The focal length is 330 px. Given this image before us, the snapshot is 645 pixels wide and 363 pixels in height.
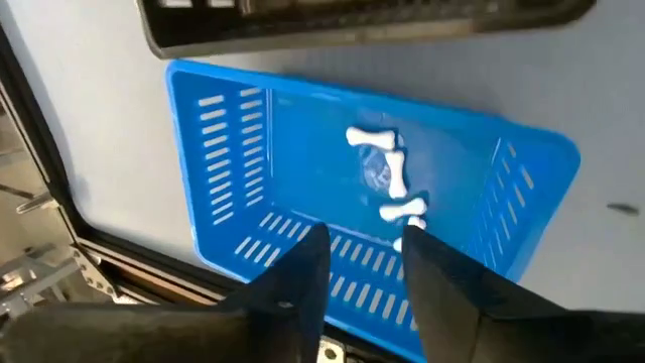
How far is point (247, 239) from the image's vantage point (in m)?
0.202

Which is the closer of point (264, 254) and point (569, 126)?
point (569, 126)

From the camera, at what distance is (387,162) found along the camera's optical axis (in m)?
0.171

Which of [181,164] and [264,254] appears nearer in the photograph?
[181,164]

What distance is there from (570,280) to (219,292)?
0.254 meters

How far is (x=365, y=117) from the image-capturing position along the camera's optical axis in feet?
0.550

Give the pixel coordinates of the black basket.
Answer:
[353,21]

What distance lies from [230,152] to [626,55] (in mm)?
175

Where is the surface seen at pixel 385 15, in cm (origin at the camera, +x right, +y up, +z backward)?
(2.1, 5.9, -11.2)

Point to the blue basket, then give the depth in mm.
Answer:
(233,192), 194 mm

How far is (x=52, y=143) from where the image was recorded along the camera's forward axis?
324 millimetres

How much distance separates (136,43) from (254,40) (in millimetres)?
150

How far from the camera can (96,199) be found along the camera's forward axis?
33.8cm

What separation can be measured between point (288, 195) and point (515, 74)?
0.140m

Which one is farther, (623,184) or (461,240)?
(461,240)

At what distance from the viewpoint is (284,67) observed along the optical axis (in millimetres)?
177

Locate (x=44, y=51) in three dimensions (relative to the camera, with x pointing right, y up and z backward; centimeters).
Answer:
(-23.2, 11.0, -26.7)

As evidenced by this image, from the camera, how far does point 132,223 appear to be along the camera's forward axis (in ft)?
1.068

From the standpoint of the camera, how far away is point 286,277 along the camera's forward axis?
6.8 centimetres
